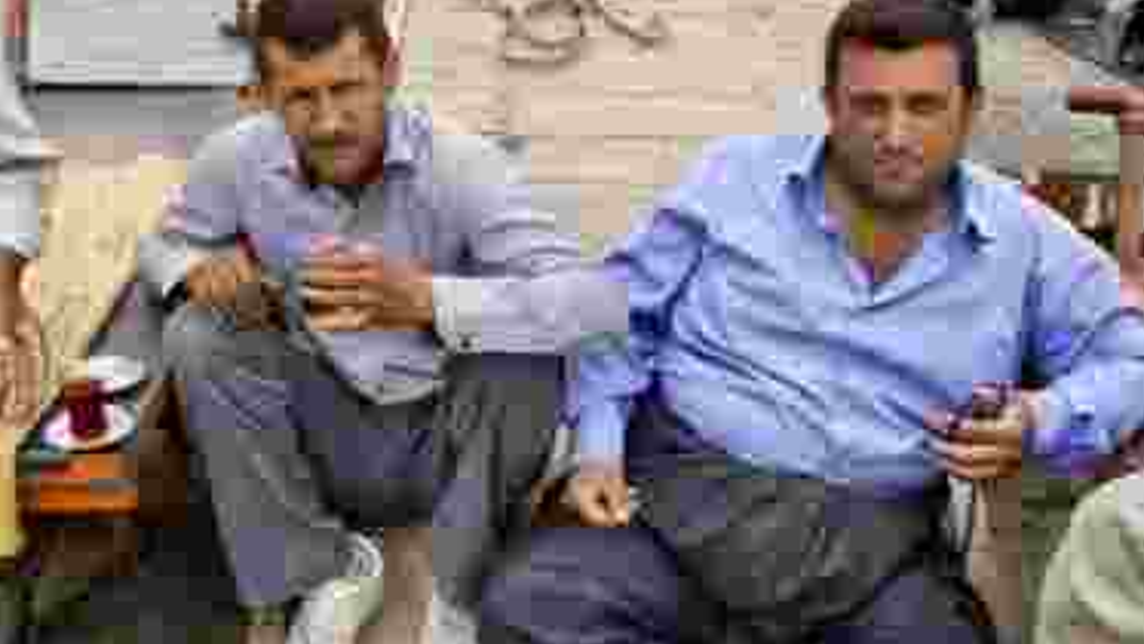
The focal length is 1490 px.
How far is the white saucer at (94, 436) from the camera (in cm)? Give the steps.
Edge pixels: (36, 437), (136, 421)
Real span ≈ 16.9 cm
Span in the image = √((136 - 36)² + (437 - 421)²) = 101 px
Distance from the camera = focal length · real span / span in the image = 1490 · 16.9 / 101 = 249.3 cm
